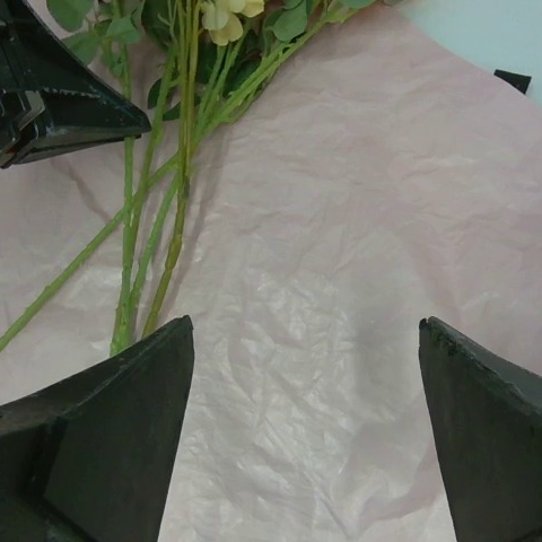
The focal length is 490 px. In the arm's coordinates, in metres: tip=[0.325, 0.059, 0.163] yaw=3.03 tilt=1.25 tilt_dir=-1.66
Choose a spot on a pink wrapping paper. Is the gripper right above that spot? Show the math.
Pink wrapping paper: pixel (405, 202)
Going straight down, the gripper lands at: (321, 388)
Error right in the image ≈ 0.056 m
Error up in the image ≈ 0.117 m
Image right, in the arm's axes = (cos(yaw), sin(yaw)) = (cos(3.03), sin(3.03)) = (-0.994, 0.111)
Image up, in the arm's axes = (-sin(yaw), cos(yaw)) = (-0.111, -0.994)
Move = error right · image right + error up · image up = 0.056 · (-0.994, 0.111) + 0.117 · (-0.111, -0.994) = (-0.069, -0.110) m
Goal = tip + move = (0.325, 0.059) + (-0.069, -0.110) = (0.256, -0.051) m
Distance to move = √((-0.069)² + (-0.110)²) = 0.130 m
Lined up (within 0.02 m)? 0.130 ≥ 0.02, so no
